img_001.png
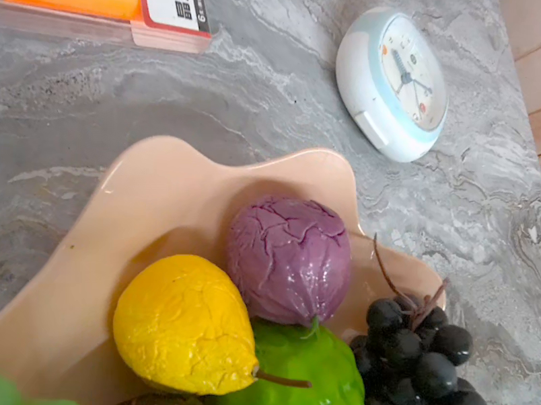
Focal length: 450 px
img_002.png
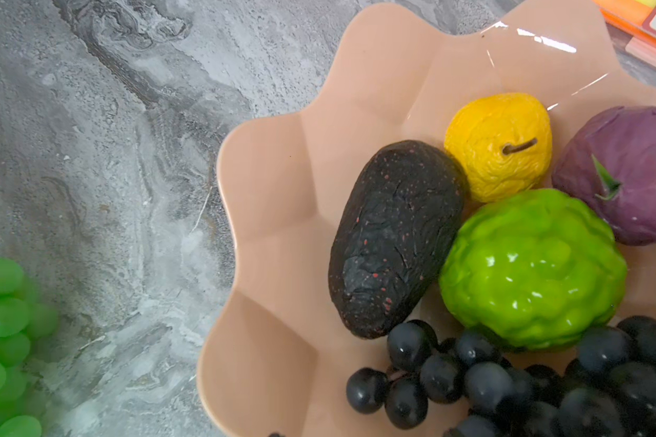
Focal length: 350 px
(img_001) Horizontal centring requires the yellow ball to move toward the right.
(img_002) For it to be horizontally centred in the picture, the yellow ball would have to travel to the left.
